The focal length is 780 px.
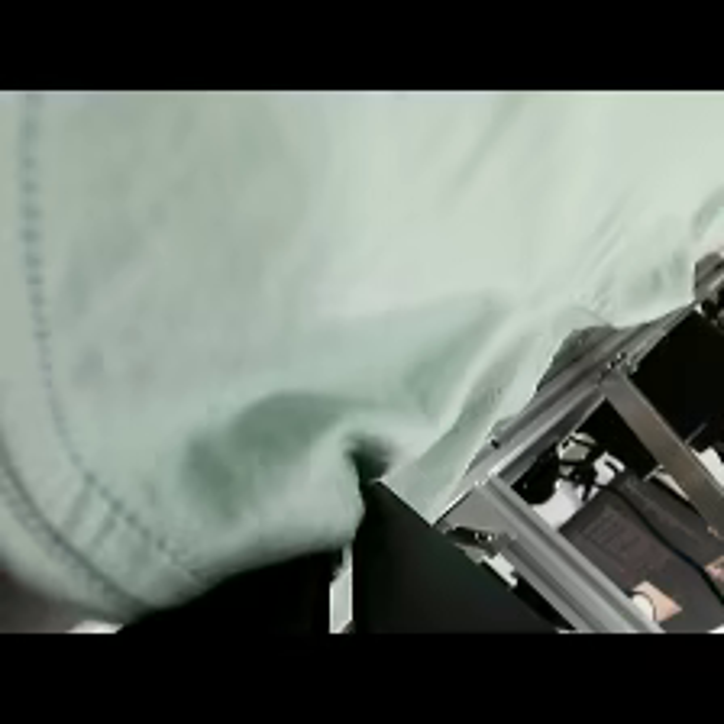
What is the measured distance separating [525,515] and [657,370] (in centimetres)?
31.0

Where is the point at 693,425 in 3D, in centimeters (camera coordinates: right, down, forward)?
(28.1, 4.0, 61.4)

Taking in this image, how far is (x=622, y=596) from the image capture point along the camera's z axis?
1.163ft

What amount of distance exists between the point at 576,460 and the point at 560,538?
335mm

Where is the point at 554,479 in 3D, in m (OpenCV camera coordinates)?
(0.182, 0.089, 0.652)

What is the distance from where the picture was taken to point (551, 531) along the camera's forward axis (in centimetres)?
37.0

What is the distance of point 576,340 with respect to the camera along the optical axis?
0.473 m

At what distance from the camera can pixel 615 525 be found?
5.211ft

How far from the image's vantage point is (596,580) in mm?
358

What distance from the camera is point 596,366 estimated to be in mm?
490

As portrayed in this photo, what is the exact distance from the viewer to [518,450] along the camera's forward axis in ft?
1.343

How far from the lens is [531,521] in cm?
37.0

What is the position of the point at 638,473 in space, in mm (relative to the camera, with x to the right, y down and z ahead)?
(256, 84, 661)

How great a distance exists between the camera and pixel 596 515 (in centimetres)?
160.8
